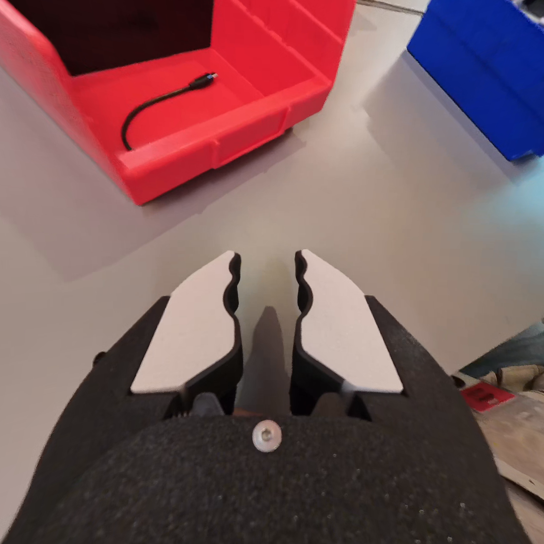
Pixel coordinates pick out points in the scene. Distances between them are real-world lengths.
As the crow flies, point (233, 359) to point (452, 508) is 5 cm.
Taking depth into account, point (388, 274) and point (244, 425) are 20 cm apart.
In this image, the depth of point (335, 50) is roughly 20 cm.
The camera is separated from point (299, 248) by 20 cm.
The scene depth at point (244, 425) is 5 cm.
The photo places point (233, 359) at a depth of 7 cm.
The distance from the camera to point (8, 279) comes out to 14 cm.
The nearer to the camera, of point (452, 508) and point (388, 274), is point (452, 508).
